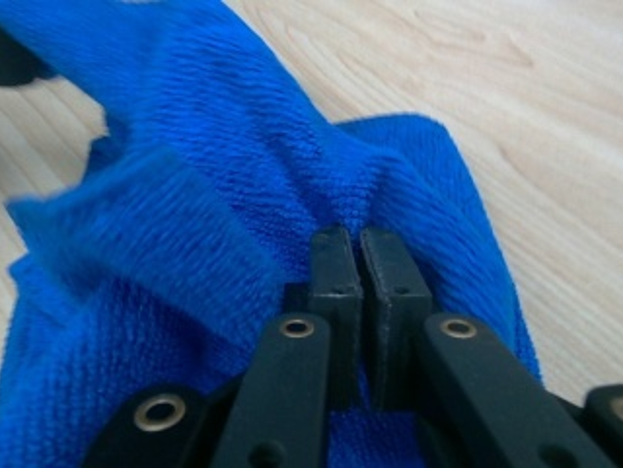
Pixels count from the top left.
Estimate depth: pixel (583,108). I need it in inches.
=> 6.5 in
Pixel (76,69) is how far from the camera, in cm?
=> 10.2 cm
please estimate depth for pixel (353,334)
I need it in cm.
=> 7.7 cm
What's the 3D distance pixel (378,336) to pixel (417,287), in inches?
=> 0.4 in
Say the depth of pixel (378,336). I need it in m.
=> 0.077 m
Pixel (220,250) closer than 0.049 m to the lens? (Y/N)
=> N
